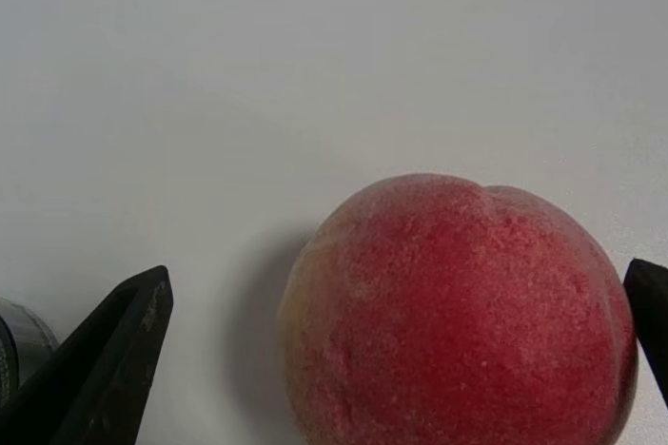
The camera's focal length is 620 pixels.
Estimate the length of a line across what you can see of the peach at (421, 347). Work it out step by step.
Actual size ≈ 6.9 cm
Endpoints: (279, 322), (634, 386)
Size in pixels = √((634 − 279)² + (386 − 322)²) = 361 px
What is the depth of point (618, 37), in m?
0.189
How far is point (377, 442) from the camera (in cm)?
11.2
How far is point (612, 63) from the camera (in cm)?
18.8
